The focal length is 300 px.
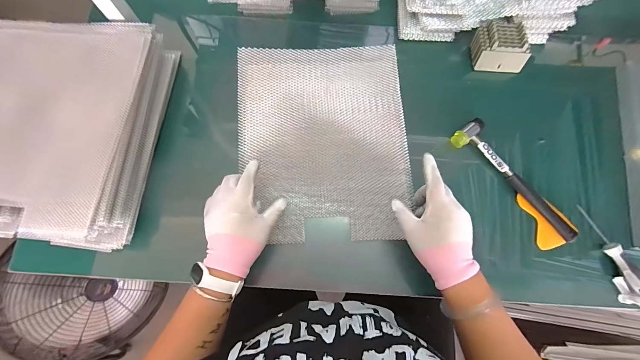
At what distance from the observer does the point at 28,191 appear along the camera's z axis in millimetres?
455

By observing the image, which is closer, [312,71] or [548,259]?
[312,71]

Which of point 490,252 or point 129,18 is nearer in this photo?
point 129,18

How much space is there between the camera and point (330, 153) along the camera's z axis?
0.506 meters

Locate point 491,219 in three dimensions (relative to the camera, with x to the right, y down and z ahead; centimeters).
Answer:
(48.7, 11.2, 84.9)

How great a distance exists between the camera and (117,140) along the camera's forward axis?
44.6cm

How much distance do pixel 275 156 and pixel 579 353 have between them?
889mm

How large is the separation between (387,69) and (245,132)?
0.262 metres

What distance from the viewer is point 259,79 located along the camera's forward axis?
1.655ft

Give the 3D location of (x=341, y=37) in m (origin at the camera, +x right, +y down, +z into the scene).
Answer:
(0.048, -0.324, 0.680)

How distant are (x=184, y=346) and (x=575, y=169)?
0.791m

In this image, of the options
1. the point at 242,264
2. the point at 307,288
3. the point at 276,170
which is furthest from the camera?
the point at 307,288

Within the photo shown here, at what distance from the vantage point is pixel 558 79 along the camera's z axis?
702 millimetres

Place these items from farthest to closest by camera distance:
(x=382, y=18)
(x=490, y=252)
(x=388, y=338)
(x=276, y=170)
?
1. (x=490, y=252)
2. (x=382, y=18)
3. (x=276, y=170)
4. (x=388, y=338)

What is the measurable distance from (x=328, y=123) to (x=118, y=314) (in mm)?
929

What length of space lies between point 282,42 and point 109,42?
0.338 metres

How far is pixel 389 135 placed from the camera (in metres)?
0.494

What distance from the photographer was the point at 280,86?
511 millimetres

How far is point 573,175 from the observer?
2.091 ft

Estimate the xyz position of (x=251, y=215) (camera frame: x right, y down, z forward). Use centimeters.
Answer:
(-9.4, 4.8, 41.2)

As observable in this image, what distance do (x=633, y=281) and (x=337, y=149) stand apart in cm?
49.0

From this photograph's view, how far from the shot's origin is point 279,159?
1.621 feet

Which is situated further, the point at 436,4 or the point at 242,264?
the point at 436,4
